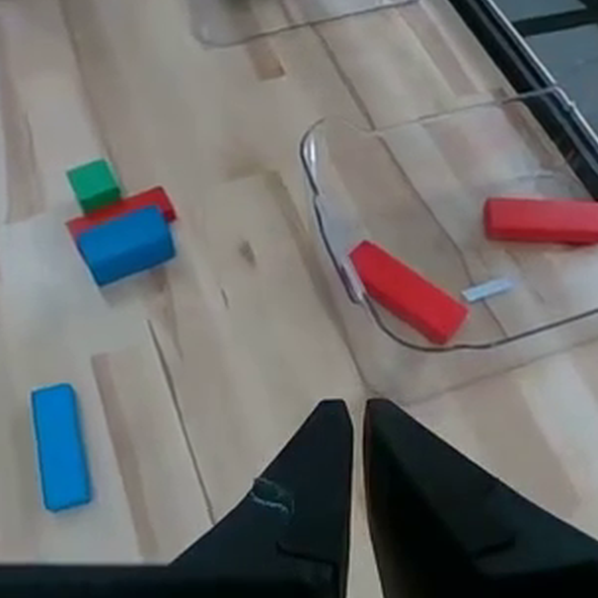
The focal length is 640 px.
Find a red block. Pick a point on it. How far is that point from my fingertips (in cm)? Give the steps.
Where the fingertips would meet: pixel (368, 431), depth ≈ 10.9 cm
Red block: pixel (413, 299), depth ≈ 43.9 cm
Ahead = object depth - fingertip depth = 43.9 - 10.9 = 33.0 cm
Right of the fingertips ≈ 6.3 cm
Down from the fingertips ≈ -3.4 cm
Total distance = √(ahead² + right² + down²) = √(33.0² + 6.3² + (-3.4)²) = 33.8 cm
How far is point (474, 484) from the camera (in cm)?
7.4
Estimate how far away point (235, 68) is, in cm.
55.9
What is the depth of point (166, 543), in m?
0.376
